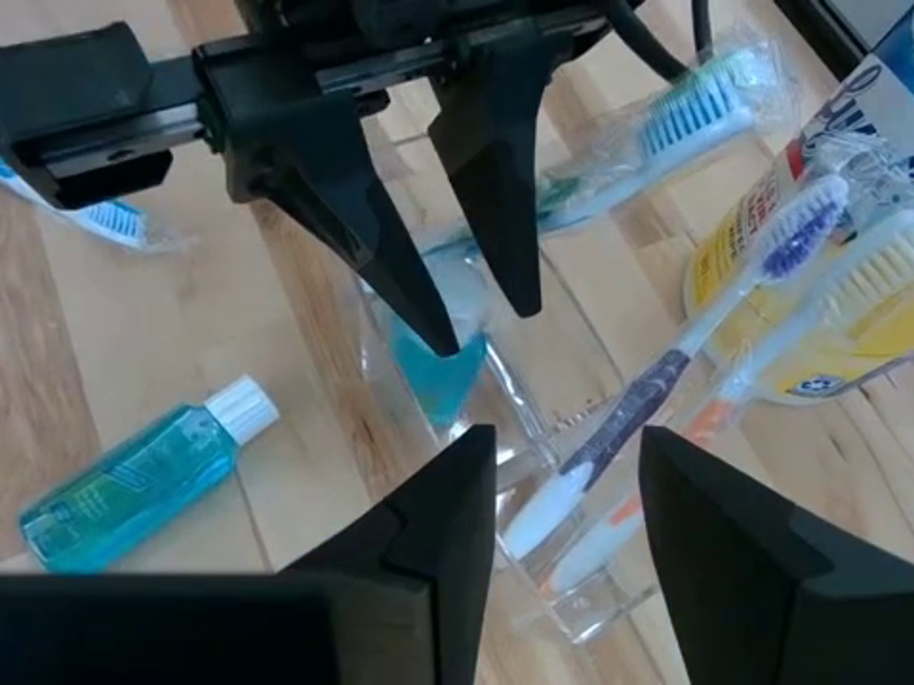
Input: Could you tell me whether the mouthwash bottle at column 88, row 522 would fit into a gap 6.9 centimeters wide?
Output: yep
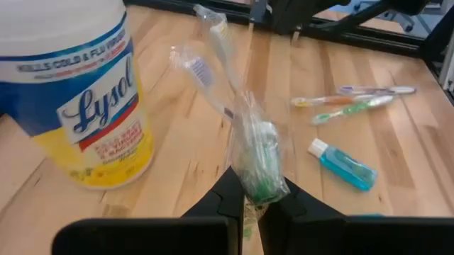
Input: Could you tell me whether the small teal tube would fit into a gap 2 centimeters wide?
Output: nope
